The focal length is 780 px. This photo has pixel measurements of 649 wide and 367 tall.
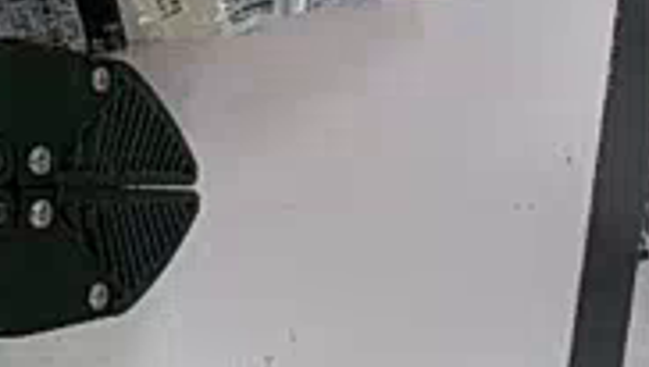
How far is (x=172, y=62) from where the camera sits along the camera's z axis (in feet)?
0.840

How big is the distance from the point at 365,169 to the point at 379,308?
59 mm

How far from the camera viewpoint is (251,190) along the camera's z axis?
27.8 centimetres

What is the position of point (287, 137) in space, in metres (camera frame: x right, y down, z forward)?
(-0.012, -0.017, 0.288)

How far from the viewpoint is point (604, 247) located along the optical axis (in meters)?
2.012

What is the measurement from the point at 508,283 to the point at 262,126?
17.3 cm

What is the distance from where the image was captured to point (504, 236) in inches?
15.10

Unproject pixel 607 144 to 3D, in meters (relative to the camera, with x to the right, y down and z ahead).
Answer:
(0.764, -0.106, 2.002)

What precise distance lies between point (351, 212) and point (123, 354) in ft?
0.344

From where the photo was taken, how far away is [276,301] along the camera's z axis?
0.944ft

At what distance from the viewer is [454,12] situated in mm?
349

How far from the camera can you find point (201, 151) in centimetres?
26.4

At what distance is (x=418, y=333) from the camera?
1.125ft

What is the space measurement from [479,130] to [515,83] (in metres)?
0.038

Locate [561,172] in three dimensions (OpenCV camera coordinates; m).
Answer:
(0.133, -0.006, 0.419)

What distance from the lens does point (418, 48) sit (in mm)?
334

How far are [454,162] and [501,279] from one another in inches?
2.82
